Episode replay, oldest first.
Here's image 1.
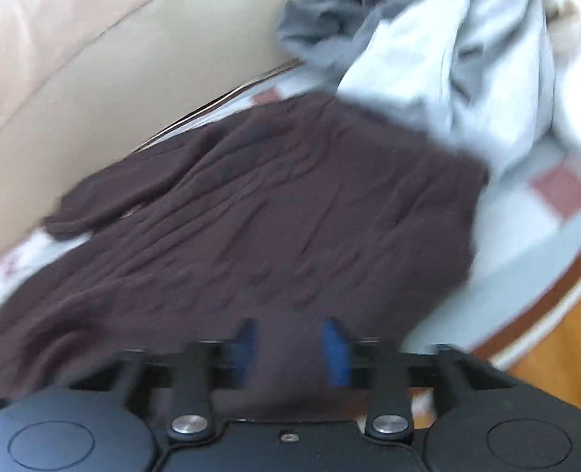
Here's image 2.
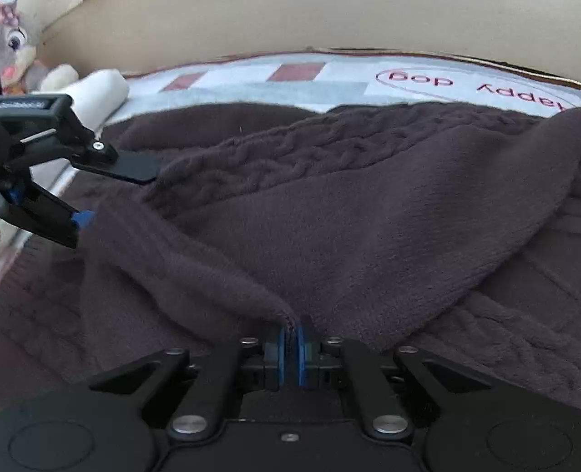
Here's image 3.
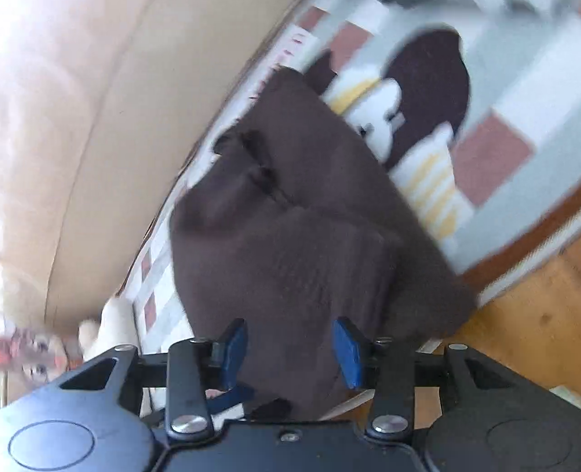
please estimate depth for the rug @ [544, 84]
It's 7.6 in away.
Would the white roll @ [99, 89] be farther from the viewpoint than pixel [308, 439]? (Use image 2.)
yes
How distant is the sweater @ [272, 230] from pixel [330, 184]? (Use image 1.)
Around 2.5 in.
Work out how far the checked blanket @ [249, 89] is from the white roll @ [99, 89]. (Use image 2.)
Somewhere around 10.8 in.
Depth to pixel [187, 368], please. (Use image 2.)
3.3 in or so.
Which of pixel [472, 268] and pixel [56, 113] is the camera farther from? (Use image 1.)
Pixel [56, 113], I'd say.
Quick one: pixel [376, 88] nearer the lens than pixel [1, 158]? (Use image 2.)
no
